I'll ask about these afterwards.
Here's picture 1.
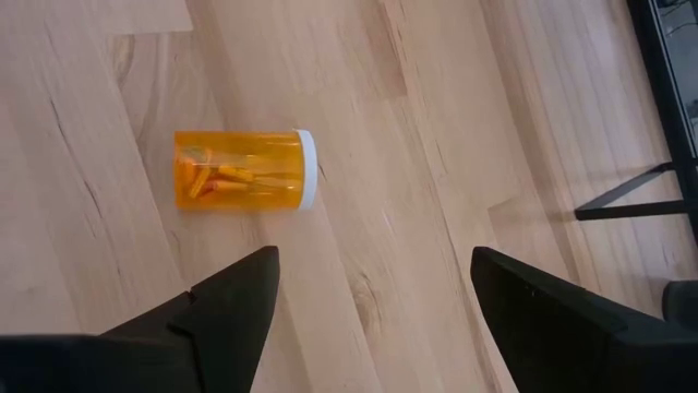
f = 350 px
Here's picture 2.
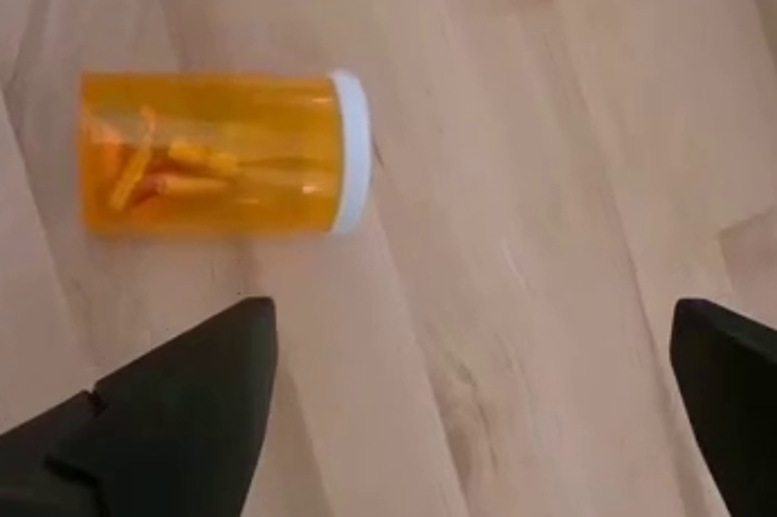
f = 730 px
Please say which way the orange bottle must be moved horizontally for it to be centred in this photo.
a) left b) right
b
